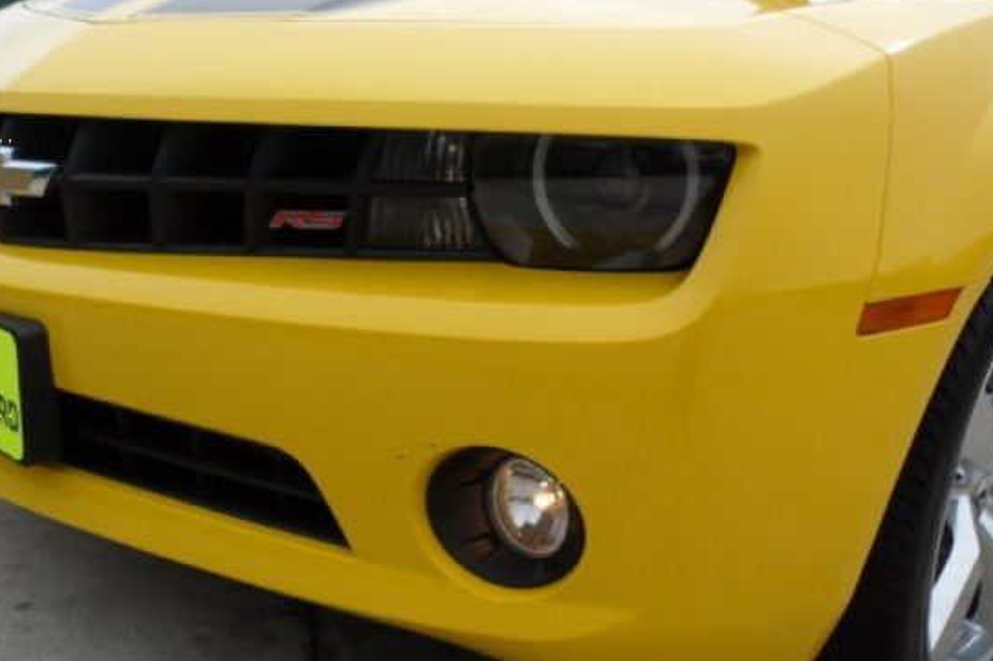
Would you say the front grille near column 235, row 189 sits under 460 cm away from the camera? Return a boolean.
True
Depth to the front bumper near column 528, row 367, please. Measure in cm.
Roughly 170.8 cm
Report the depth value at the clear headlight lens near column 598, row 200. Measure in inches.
Roughly 69.7 in
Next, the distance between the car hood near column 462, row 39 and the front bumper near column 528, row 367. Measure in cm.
Roughly 38.8 cm
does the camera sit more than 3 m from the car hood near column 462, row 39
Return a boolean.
False
